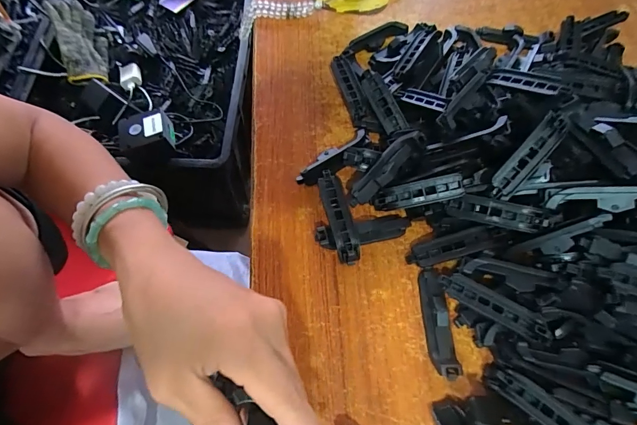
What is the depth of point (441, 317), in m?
0.25
